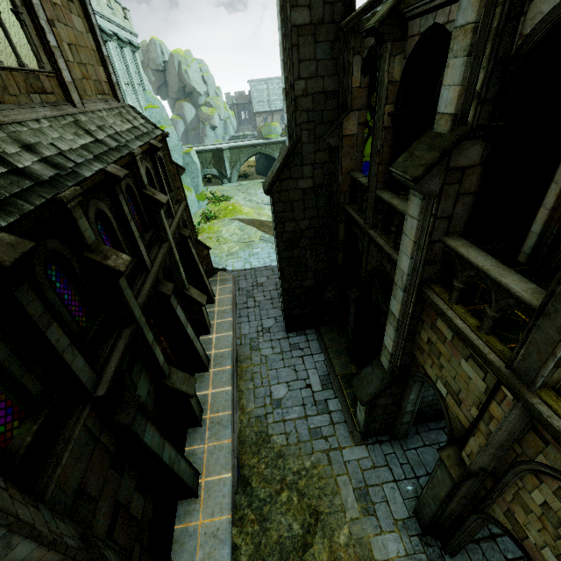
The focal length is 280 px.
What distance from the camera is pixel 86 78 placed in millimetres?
10172

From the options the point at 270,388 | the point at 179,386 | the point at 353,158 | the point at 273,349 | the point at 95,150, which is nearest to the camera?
the point at 95,150

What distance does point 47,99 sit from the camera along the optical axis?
789 cm

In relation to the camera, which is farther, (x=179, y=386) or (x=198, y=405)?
(x=198, y=405)

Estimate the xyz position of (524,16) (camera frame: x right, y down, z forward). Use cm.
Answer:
(337, -365, 387)

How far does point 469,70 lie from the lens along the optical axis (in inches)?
169

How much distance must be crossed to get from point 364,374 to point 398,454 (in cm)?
333

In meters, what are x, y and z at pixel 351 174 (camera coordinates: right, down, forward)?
(2.55, -3.82, 10.14)

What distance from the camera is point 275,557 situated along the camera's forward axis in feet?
25.6

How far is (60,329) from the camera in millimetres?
5242

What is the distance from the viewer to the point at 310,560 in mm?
7770

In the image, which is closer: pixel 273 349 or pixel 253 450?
pixel 253 450

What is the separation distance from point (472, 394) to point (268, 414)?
7873 mm

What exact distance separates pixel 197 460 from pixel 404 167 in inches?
431

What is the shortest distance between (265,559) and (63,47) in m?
16.6

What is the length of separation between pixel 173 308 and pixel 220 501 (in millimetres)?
6572

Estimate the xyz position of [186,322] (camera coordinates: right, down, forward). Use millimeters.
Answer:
(-3939, 1741, 11727)

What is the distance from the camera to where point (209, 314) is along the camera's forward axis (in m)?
16.3

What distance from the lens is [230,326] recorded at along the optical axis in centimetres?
1534

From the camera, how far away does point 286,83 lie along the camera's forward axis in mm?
8969

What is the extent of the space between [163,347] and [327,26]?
12529mm

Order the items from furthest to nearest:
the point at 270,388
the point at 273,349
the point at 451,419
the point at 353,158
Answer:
the point at 273,349, the point at 270,388, the point at 353,158, the point at 451,419
